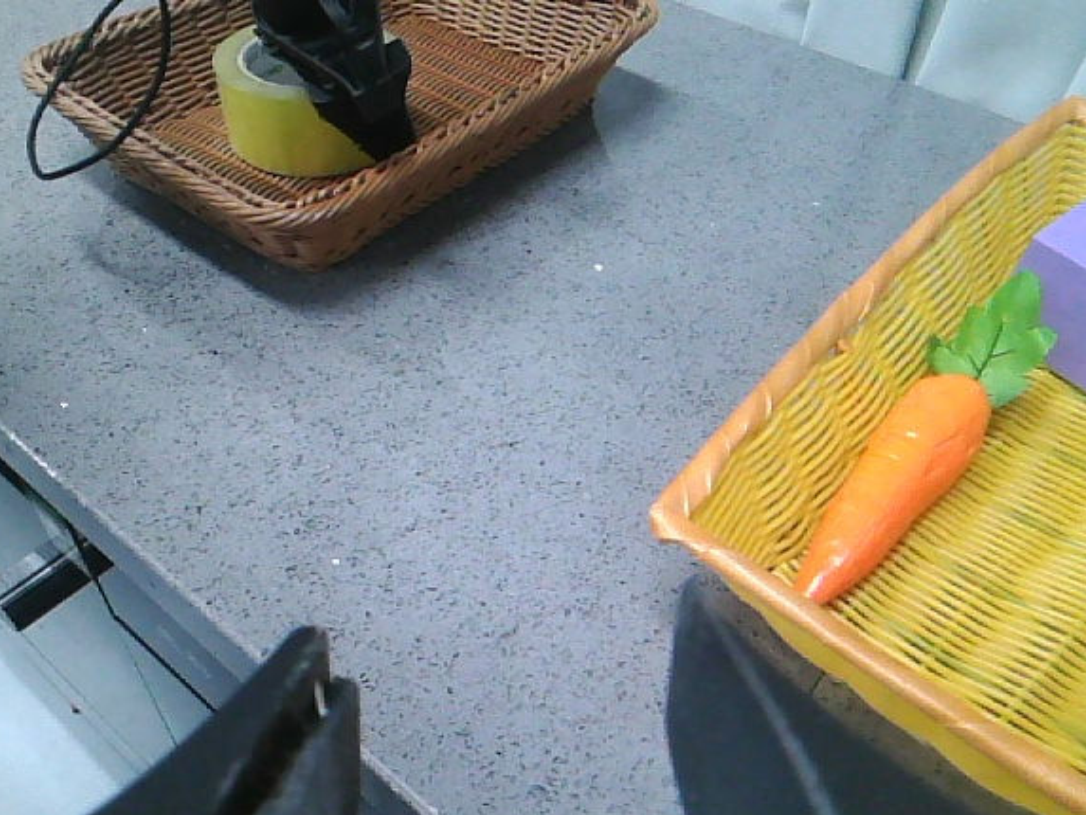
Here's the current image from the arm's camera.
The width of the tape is 9.3 centimetres.
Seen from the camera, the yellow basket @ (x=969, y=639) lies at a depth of 36.1 centimetres.
